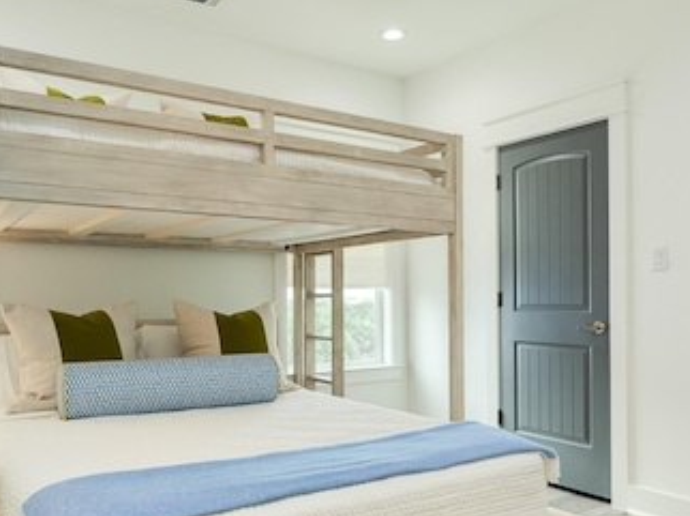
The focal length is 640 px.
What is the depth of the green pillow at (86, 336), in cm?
276.0
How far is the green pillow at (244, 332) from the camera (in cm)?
316.2
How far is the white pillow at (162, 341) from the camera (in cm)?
317.0
